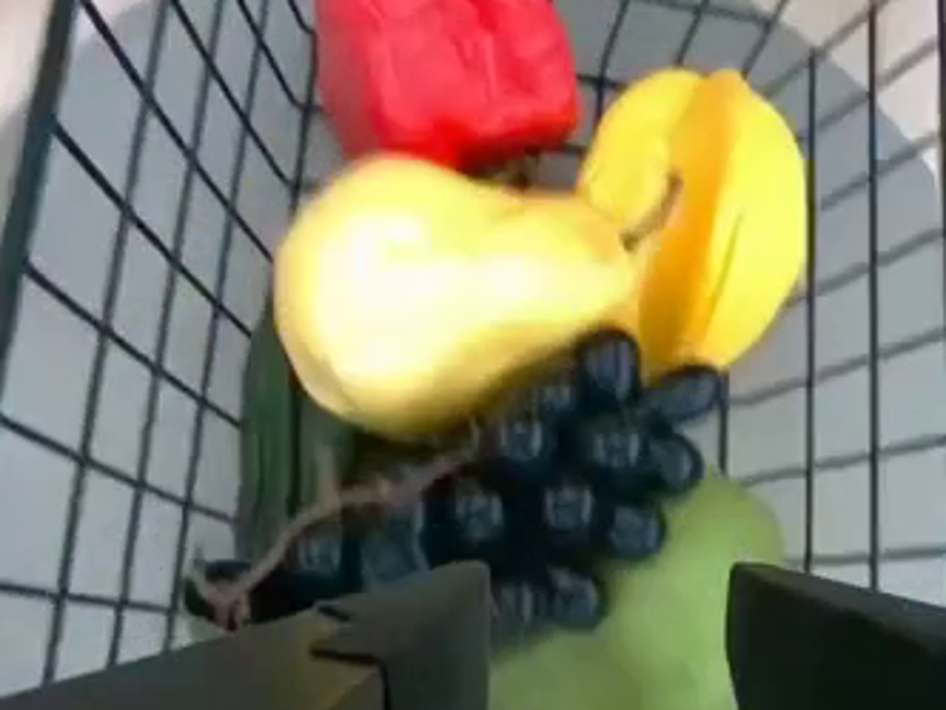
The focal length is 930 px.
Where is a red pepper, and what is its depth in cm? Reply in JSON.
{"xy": [443, 47], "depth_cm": 24.6}
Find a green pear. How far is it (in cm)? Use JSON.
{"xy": [673, 654], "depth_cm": 22.1}
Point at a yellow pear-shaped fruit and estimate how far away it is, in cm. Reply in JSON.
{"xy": [440, 292], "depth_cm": 21.9}
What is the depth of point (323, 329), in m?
0.21
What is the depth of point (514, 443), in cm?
21.3
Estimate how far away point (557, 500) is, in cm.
21.3
